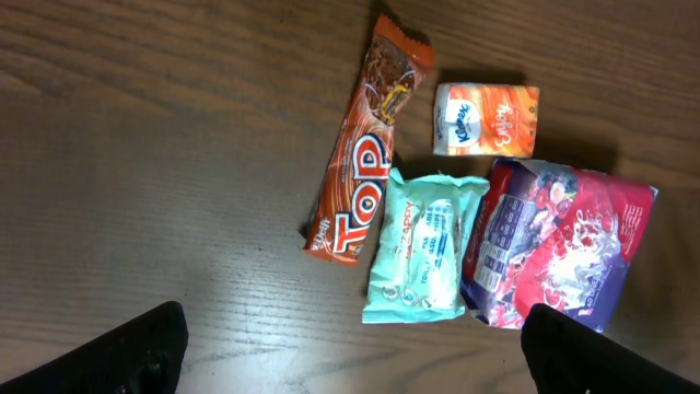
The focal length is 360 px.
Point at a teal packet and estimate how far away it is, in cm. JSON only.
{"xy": [431, 208], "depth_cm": 25.7}
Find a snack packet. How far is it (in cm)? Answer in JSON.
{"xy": [399, 58], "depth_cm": 23.9}
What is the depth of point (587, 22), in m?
0.280
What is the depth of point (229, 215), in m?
0.263
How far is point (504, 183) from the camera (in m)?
0.269
